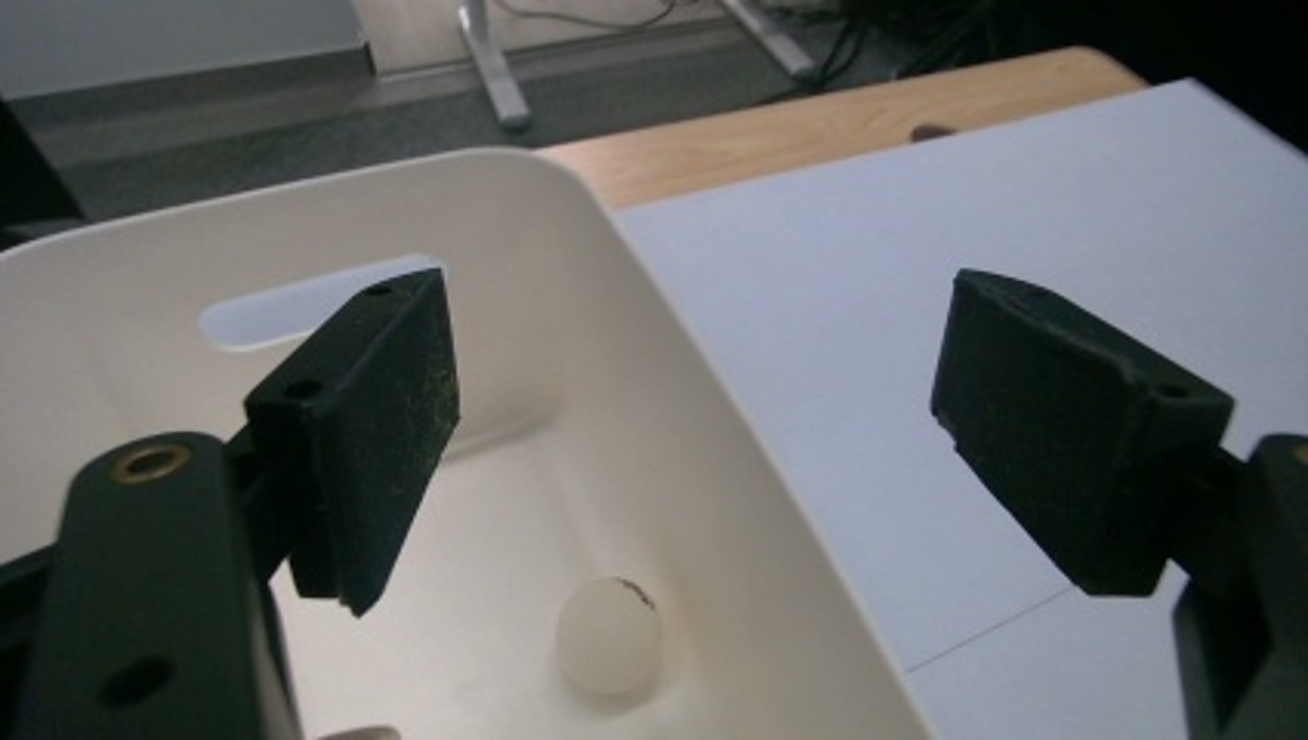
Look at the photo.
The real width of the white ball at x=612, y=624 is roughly 4.2 cm.
